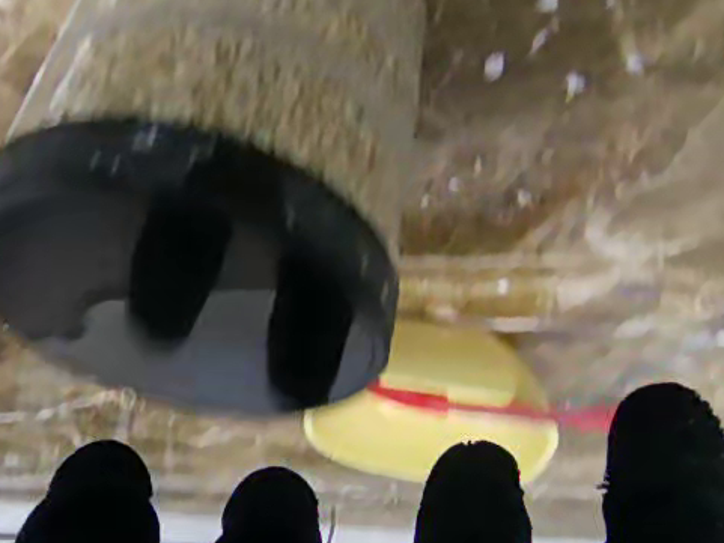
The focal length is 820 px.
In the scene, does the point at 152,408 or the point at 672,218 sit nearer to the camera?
the point at 672,218

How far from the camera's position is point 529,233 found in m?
0.277

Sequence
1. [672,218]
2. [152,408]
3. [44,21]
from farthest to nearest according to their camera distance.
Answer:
1. [152,408]
2. [672,218]
3. [44,21]

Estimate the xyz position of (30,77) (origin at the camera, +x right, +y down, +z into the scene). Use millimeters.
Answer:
(-98, -58, 228)

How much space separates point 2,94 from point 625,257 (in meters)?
0.204

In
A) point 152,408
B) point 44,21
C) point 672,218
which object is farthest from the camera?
point 152,408

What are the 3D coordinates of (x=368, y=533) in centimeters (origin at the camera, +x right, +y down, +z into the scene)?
(0.1, 17.4, 57.4)

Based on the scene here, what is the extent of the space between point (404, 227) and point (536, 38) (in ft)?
0.287

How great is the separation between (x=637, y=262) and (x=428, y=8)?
0.406 feet

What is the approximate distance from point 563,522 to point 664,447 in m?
0.408

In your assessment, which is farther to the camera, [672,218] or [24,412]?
[24,412]

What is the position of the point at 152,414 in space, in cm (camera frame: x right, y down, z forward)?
(-11.7, 8.0, 45.3)

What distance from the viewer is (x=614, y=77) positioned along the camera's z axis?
0.220 m

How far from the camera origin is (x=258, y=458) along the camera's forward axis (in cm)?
49.1

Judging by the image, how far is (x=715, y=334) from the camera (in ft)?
1.042

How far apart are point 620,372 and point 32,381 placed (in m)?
0.288

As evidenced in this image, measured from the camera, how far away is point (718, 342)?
32.1 centimetres

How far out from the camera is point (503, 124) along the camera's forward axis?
0.235 meters

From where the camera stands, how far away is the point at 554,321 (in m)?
0.320

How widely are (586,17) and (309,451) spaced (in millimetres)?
328

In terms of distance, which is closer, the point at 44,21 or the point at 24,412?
the point at 44,21

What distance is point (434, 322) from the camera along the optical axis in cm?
31.9

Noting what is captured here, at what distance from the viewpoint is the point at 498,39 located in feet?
0.690
